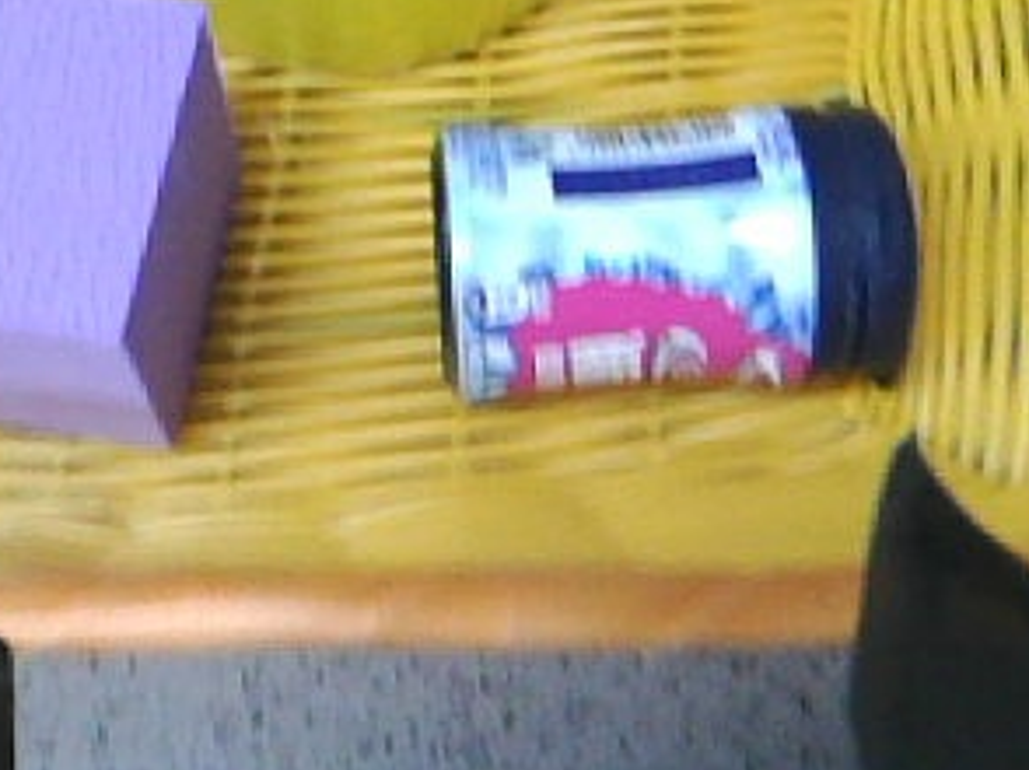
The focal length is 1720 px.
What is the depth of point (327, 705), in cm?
30.5
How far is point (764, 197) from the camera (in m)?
0.28
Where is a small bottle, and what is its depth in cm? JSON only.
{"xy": [733, 243], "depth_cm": 28.1}
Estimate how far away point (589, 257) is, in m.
0.28
